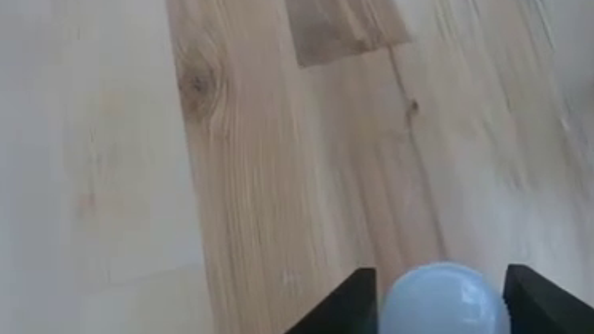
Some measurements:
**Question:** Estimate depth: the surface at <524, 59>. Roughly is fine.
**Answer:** Around 17cm.

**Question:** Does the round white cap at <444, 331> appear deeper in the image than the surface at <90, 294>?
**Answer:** No.

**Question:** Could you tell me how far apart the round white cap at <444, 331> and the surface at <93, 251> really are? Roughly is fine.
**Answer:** Around 13cm.

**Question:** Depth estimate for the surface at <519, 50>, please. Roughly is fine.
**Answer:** Around 17cm.

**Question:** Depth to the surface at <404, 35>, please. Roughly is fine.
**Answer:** Around 18cm.

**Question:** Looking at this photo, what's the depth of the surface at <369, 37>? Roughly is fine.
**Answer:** Around 18cm.

